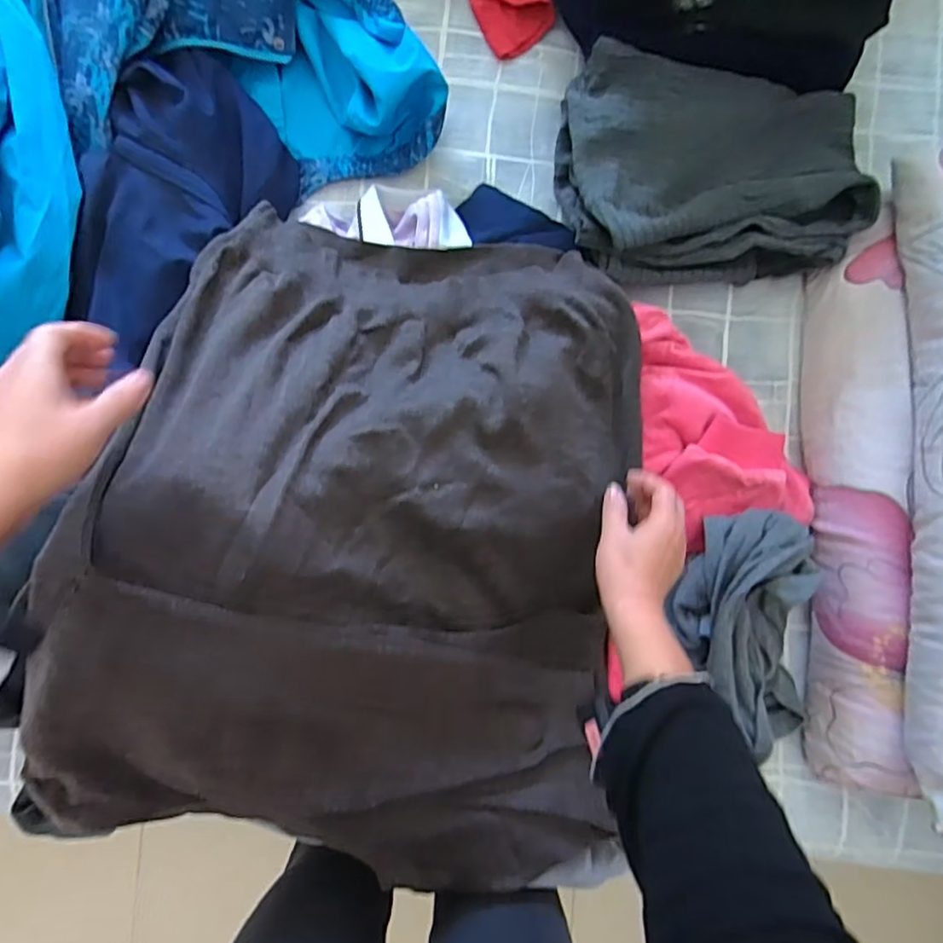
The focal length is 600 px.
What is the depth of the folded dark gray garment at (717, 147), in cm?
62.1
